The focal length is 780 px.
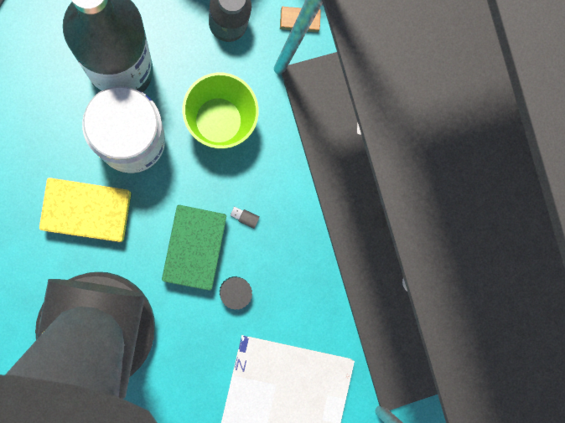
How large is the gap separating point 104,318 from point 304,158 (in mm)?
342

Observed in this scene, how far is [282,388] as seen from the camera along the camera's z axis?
931 mm

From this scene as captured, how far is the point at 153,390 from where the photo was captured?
3.059ft

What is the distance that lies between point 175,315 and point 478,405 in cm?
40.9

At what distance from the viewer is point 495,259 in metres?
0.66

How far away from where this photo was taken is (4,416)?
0.26 meters

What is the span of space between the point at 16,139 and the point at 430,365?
55.5 cm

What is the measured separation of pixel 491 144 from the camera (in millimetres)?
666

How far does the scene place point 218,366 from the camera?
0.94 metres

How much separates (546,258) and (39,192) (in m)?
0.58

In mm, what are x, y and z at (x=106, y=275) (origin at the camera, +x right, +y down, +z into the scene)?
(-201, 74, 898)

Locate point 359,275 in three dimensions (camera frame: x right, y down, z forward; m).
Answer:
(0.094, 0.079, 0.956)

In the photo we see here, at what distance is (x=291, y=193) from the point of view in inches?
37.77

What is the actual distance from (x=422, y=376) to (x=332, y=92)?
36.7 cm

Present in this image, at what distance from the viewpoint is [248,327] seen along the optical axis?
94.8cm

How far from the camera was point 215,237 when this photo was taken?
91.1 centimetres

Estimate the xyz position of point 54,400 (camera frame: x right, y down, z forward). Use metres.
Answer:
(-0.086, 0.071, 0.294)

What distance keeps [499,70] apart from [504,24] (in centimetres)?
32.9
